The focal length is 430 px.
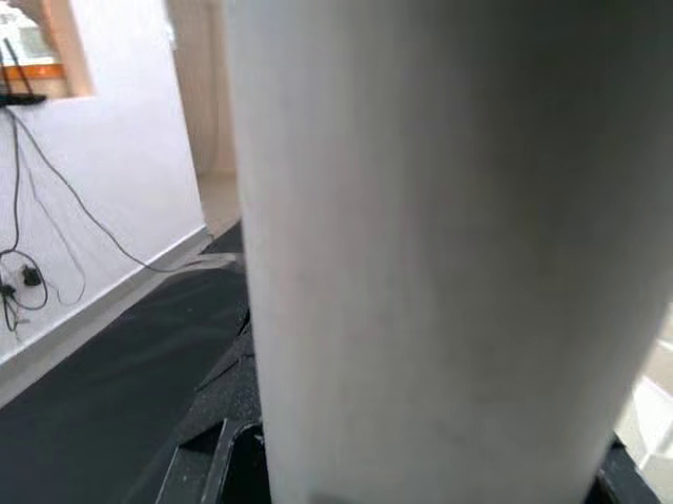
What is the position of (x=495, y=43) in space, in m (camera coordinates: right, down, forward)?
(0.015, -0.019, 0.039)

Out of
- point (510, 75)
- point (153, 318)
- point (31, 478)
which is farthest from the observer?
point (153, 318)

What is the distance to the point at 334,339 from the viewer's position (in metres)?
0.05

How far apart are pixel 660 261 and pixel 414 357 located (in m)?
0.03

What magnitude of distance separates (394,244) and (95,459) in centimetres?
32.8

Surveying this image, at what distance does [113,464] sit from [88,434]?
0.04 m

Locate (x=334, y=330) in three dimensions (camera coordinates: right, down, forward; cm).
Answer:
(0.0, 1.0, 5.1)

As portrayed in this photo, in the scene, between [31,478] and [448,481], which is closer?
[448,481]

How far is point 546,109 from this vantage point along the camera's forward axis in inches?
1.61

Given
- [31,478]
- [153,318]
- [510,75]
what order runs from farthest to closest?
[153,318], [31,478], [510,75]

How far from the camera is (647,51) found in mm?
40

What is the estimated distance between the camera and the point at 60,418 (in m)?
0.32

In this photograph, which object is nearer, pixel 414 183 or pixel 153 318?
pixel 414 183

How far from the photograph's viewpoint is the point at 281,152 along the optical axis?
4.6 cm

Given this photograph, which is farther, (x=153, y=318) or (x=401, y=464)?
(x=153, y=318)

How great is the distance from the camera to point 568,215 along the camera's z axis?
0.141ft

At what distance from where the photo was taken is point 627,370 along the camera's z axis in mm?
54

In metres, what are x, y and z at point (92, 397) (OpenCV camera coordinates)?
(-0.196, 0.120, 0.339)

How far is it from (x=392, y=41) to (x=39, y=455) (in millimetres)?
367

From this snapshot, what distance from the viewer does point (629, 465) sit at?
0.07 meters

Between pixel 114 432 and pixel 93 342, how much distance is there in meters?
0.13

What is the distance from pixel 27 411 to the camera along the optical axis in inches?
13.04
